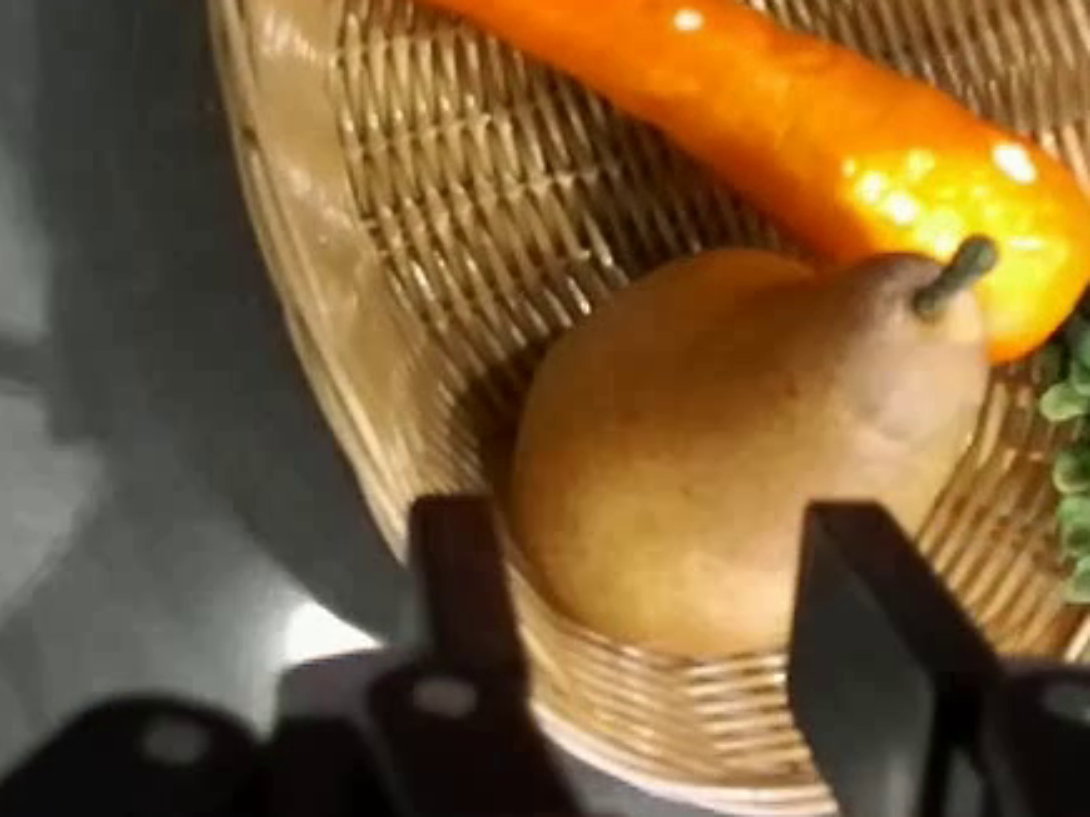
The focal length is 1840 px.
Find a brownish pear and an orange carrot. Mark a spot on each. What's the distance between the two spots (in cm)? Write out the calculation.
Brownish pear: at (763, 389), depth ≈ 26.0 cm
Orange carrot: at (863, 159), depth ≈ 30.4 cm
Gap in the image plane ≈ 4.7 cm
Depth gap = 30.4 - 26.0 = 4.4 cm
Straight-line distance = sqrt(gap in the image plane^2 + depth gap^2) = sqrt(4.7^2 + 4.4^2) = 6.4 cm
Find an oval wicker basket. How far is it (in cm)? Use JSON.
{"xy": [462, 201], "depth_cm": 33.1}
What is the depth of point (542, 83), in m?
0.334
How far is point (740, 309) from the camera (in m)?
0.273
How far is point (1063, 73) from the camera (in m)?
0.322
